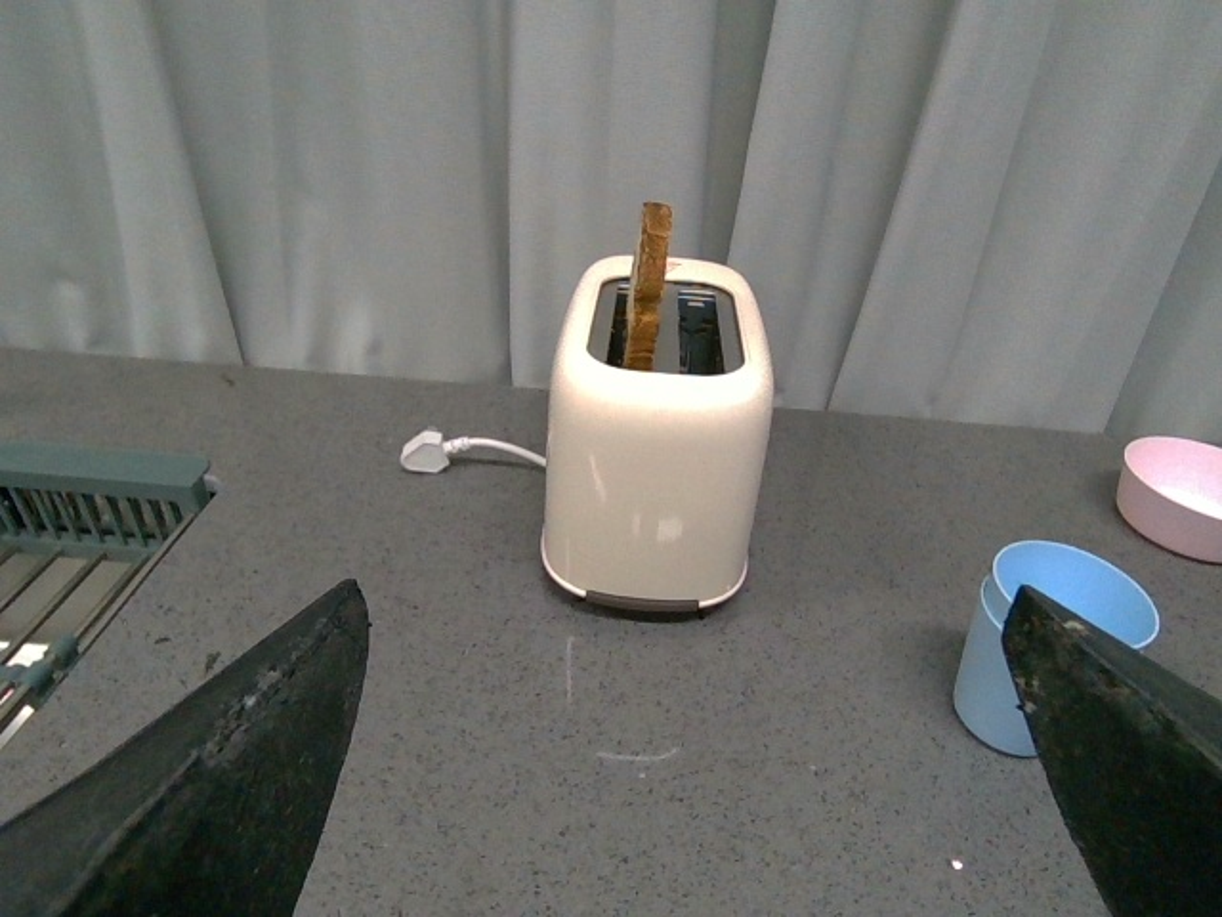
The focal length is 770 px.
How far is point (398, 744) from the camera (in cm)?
40.1
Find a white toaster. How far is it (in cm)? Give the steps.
Location: (655, 453)
Endpoints: (549, 426), (766, 442)
Span in the image = √((766 − 549)² + (442 − 426)²) = 218 px
Real span ≈ 12.2 cm
Distance from the camera = focal length × real span ÷ span in the image = 770 × 12.2 ÷ 218 = 43.1 cm
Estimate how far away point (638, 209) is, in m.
0.637
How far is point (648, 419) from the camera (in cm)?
40.5
